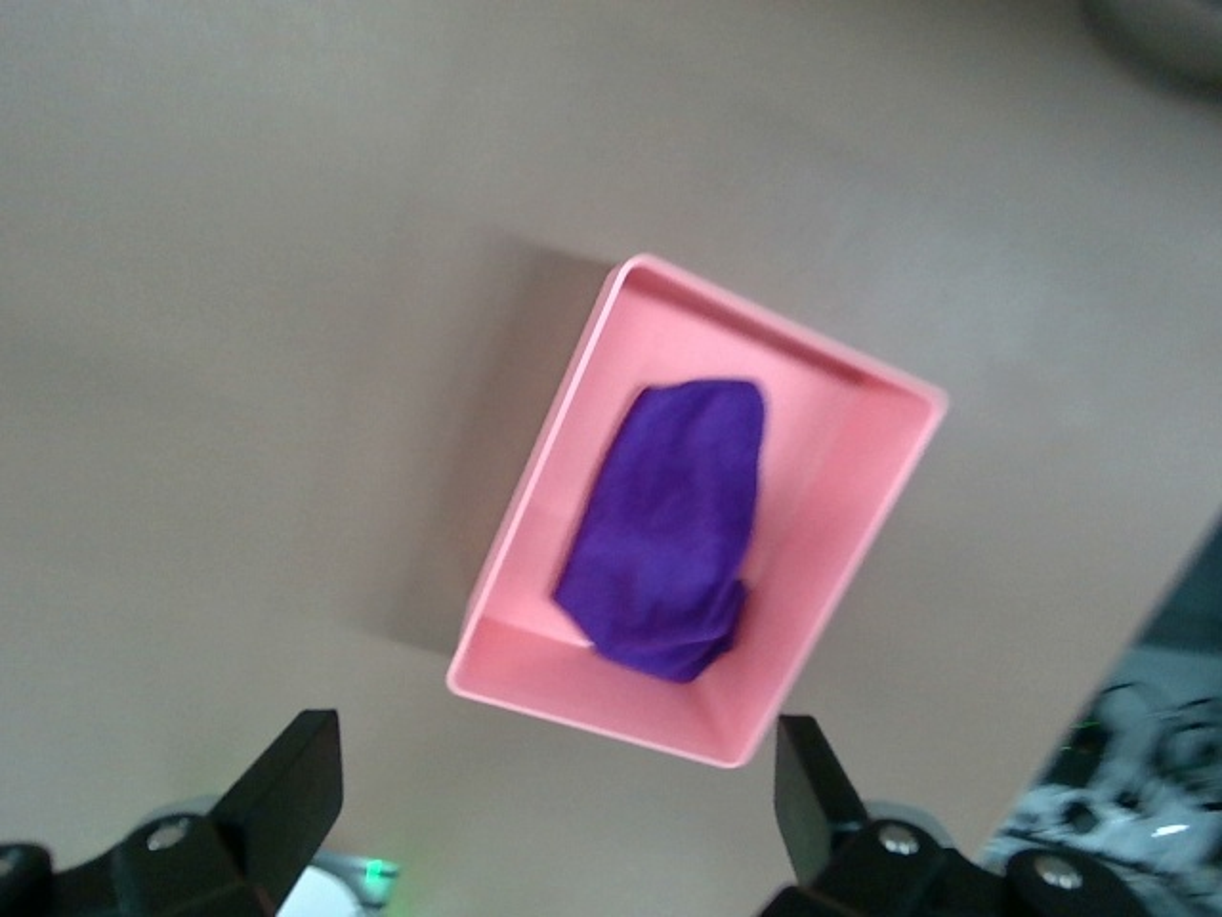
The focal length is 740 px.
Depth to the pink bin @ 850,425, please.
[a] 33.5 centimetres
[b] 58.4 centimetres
[b] 58.4 centimetres
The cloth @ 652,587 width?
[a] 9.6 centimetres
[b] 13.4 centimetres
[b] 13.4 centimetres
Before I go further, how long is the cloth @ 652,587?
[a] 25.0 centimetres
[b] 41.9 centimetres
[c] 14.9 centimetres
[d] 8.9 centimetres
[a] 25.0 centimetres
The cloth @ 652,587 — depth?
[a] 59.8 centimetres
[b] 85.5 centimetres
[a] 59.8 centimetres
